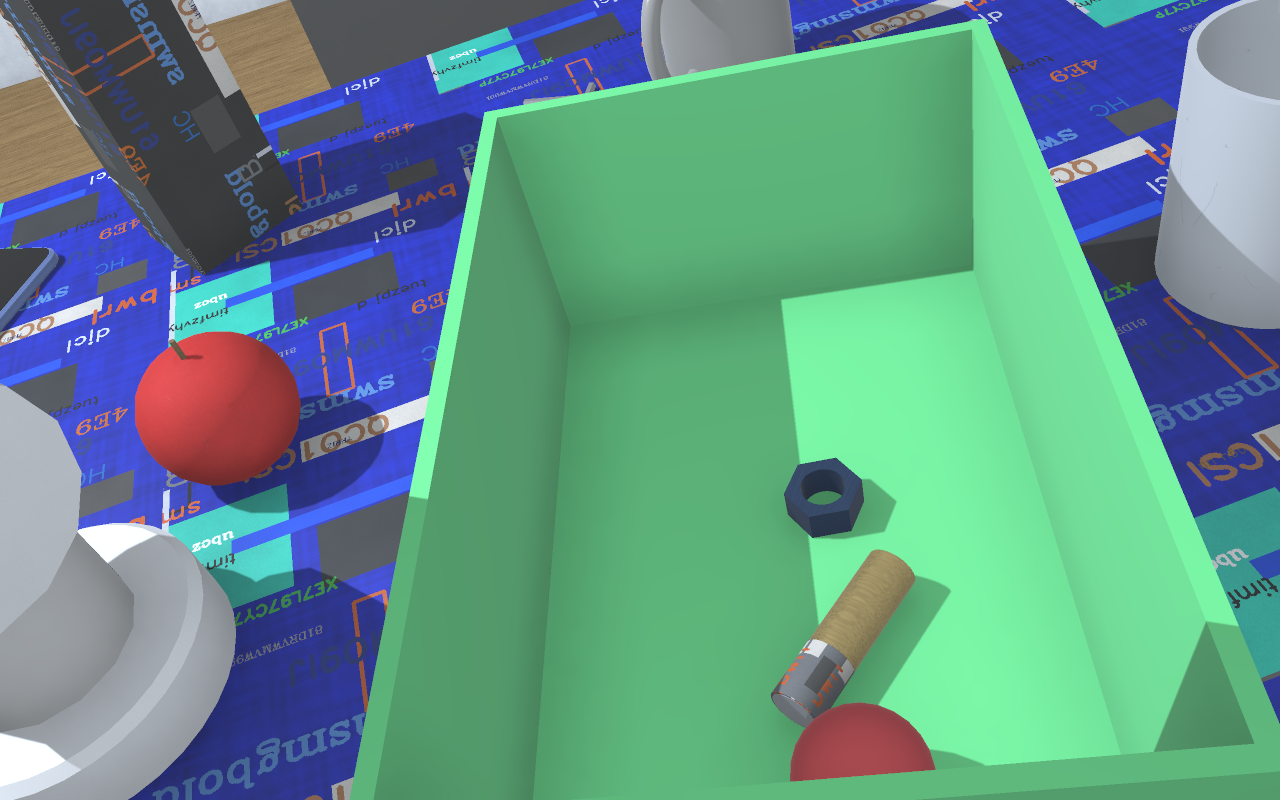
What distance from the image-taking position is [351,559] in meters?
0.464

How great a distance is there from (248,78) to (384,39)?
0.805 m

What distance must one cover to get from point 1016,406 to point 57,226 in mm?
599

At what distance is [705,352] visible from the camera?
0.500 metres

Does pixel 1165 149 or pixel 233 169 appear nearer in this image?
pixel 1165 149

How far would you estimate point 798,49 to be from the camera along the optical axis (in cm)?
66.4

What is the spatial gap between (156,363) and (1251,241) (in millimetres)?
448

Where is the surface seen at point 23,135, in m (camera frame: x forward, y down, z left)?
(2.846, -0.680, 1.585)

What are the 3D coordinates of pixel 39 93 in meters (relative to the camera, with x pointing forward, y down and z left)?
(3.003, -0.832, 1.630)

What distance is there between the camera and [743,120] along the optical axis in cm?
44.9

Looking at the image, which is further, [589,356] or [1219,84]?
[589,356]

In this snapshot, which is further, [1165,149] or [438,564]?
[1165,149]

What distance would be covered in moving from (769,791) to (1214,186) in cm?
30.7

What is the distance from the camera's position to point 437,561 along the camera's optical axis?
31.4 centimetres

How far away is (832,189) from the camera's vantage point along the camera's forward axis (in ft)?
1.551

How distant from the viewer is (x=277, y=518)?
0.490 metres

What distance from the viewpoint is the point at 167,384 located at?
0.469 m
